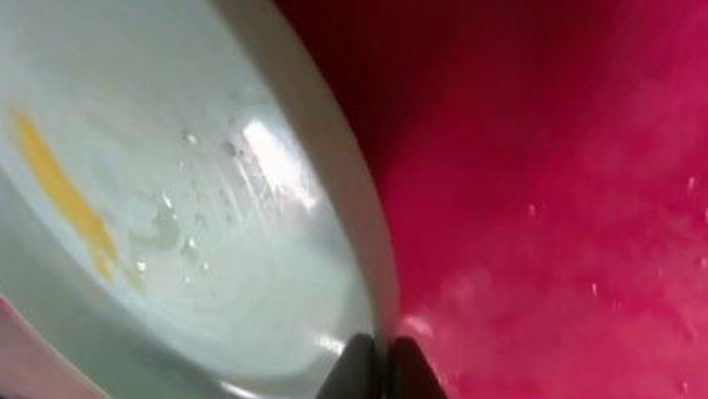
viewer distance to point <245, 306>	14 centimeters
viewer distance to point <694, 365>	10 centimeters
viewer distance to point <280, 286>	13 centimeters
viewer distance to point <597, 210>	9 centimeters
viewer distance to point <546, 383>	12 centimeters
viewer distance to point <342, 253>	11 centimeters
